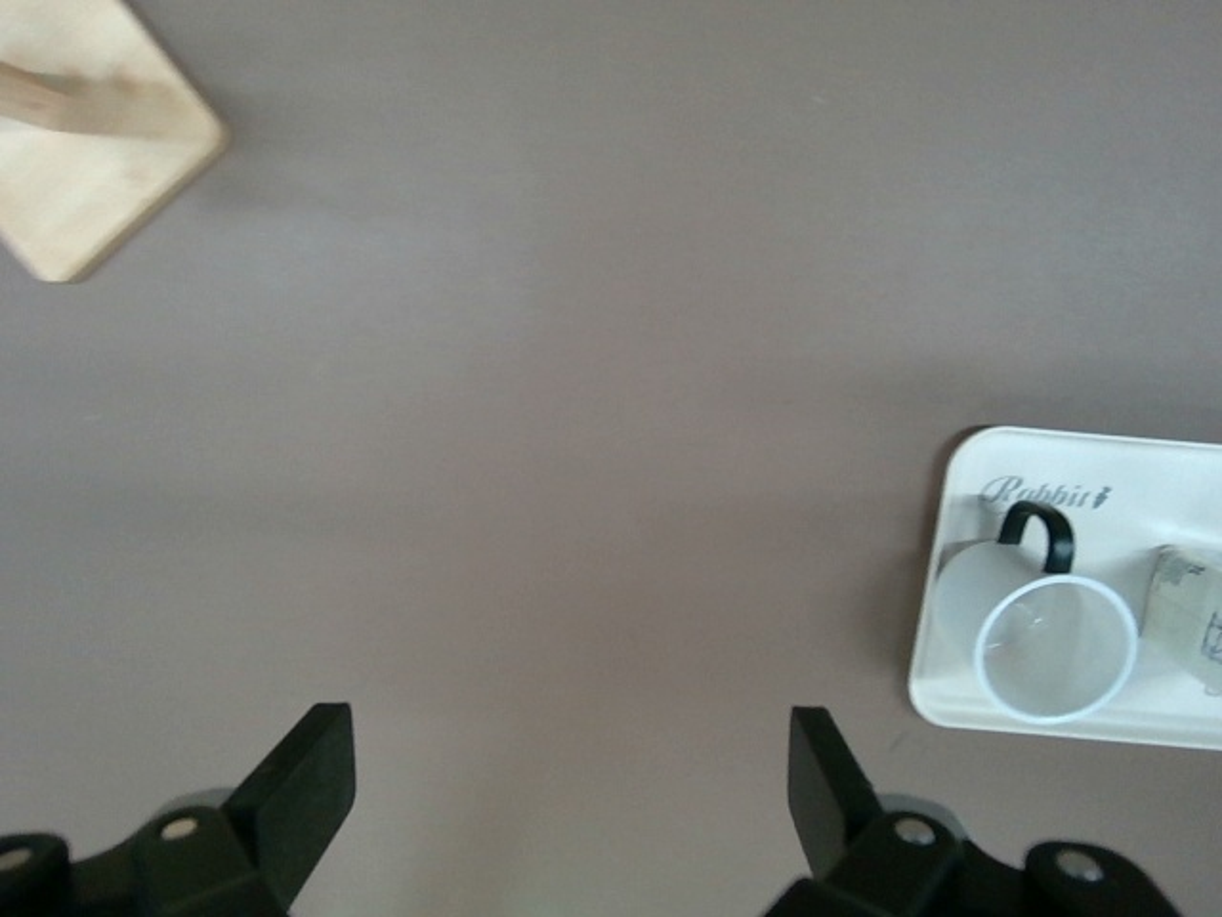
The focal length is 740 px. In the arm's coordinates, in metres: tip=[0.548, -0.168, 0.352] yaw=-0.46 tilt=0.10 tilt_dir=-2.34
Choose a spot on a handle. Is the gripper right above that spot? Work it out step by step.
Handle: pixel (1058, 562)
Going straight down, the gripper lands at: (617, 463)
Gap right in the image ≈ 0.261 m
Gap up in the image ≈ -0.049 m
Image right, in the arm's axes = (cos(yaw), sin(yaw)) = (cos(-0.46), sin(-0.46)) = (0.896, -0.444)
Image up, in the arm's axes = (-sin(yaw), cos(yaw)) = (0.444, 0.896)
Move = gap right × image right + gap up × image up = 0.261 × (0.896, -0.444) + (-0.049) × (0.444, 0.896) = (0.212, -0.160) m
Goal = tip + move = (0.548, -0.168) + (0.212, -0.160) = (0.760, -0.328) m
Distance to move = √(0.212² + (-0.160)²) = 0.266 m
Lined up (within 0.02 m)? 0.266 ≥ 0.02, so no
